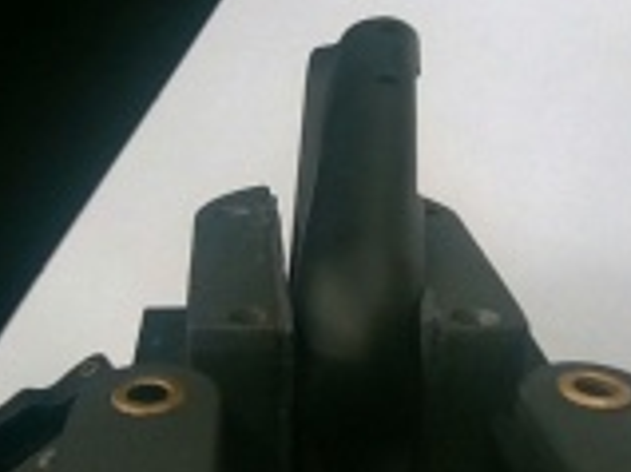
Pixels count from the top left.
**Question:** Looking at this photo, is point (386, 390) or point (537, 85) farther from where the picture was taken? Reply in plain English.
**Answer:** Of point (386, 390) and point (537, 85), the more remote from the camera is point (537, 85).

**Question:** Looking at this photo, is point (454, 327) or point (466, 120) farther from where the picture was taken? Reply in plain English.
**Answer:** Of point (454, 327) and point (466, 120), the more remote from the camera is point (466, 120).

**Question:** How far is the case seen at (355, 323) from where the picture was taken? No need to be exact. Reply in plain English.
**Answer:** The depth of the case seen at (355, 323) is 0.08 metres.

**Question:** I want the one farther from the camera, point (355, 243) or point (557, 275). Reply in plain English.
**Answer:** Comparing point (557, 275) and point (355, 243), the more distant object is point (557, 275).

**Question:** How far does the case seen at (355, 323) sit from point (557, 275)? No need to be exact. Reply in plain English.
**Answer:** Measured in 3D, the distance from point (557, 275) to the case seen at (355, 323) is 0.21 metres.

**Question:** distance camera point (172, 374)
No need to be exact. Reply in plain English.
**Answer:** Along the camera's viewing axis, point (172, 374) is 0.08 metres out.

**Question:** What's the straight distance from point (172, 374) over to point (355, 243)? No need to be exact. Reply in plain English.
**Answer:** The vector from point (172, 374) to point (355, 243) has a length of 0.02 metres.

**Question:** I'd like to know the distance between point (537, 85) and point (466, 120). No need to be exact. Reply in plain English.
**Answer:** From point (537, 85) to point (466, 120) it is 0.03 metres.

